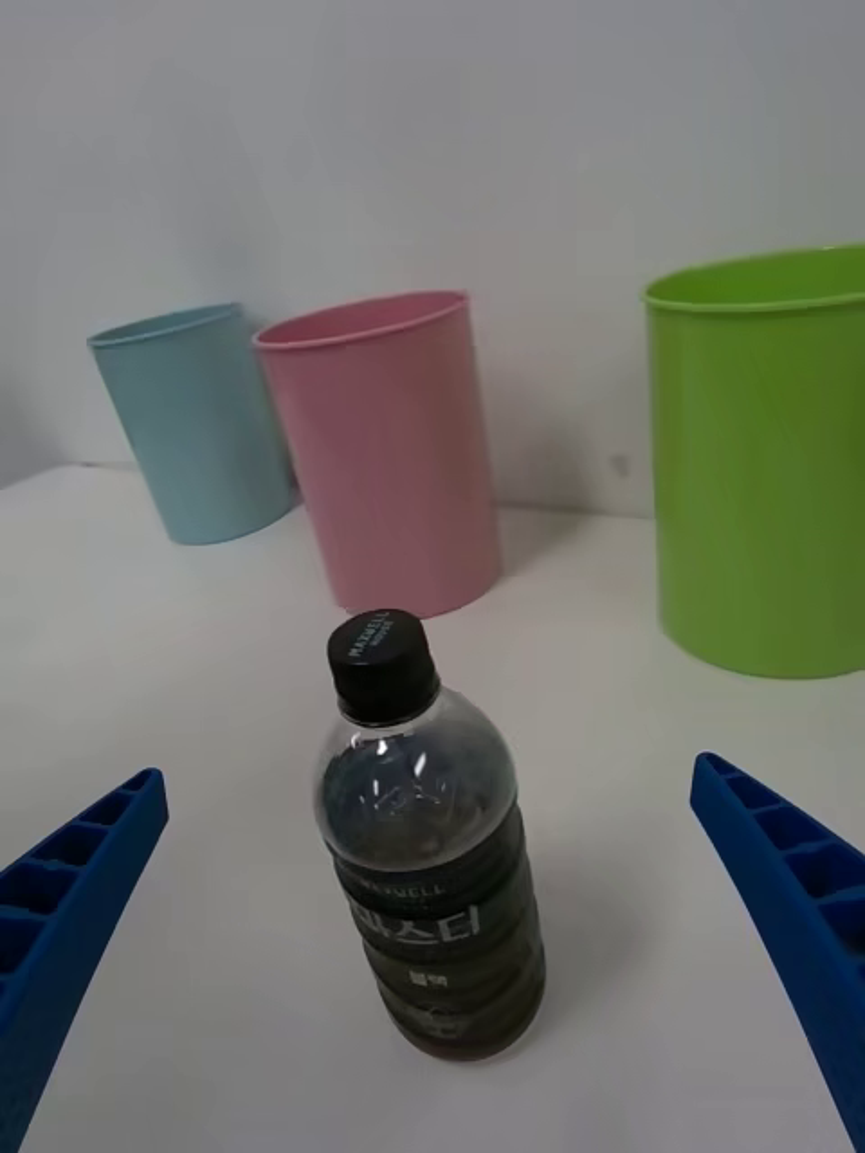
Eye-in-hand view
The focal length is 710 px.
Input: Is the bottle more than 0.1 m wide, edge to edge?
Output: no
Input: Do you think the bottle or the green bin at pixel (763, 483) is closer to the camera?
Output: the bottle
Input: Report the depth value at the pink bin at pixel (384, 451). Use m.
Output: 0.496 m
Input: Give an estimate of the distance between the green bin at pixel (763, 483) and the bottle at pixel (424, 844). Use m.
Output: 0.278 m
